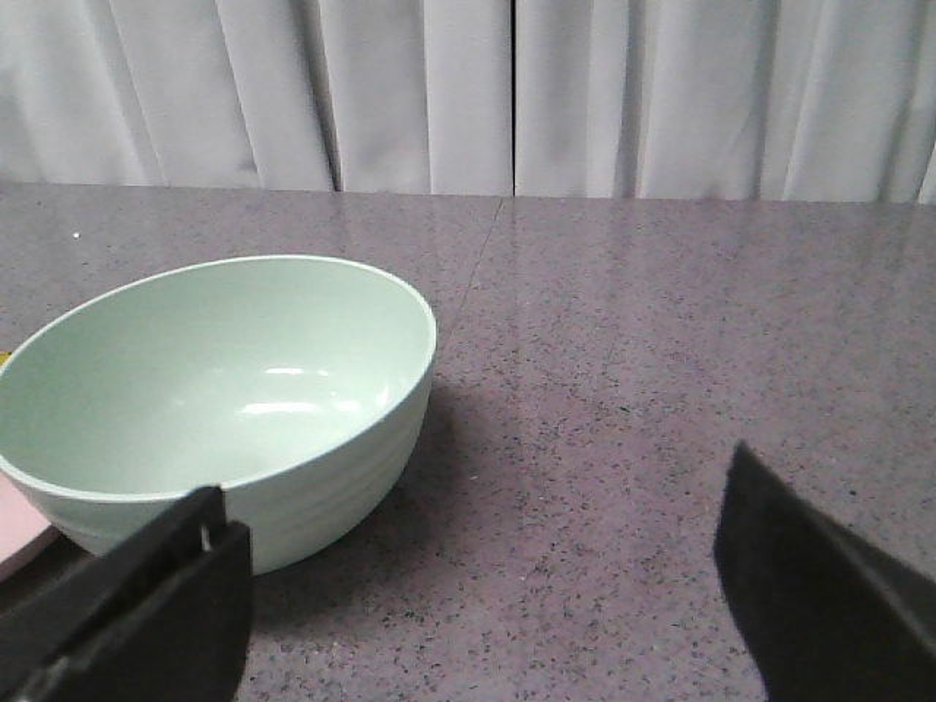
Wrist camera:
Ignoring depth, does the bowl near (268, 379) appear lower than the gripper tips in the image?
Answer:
no
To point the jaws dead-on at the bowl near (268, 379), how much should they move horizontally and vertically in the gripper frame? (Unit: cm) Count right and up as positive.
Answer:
[-12.0, -10.4]
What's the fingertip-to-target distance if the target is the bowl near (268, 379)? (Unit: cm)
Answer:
33.2
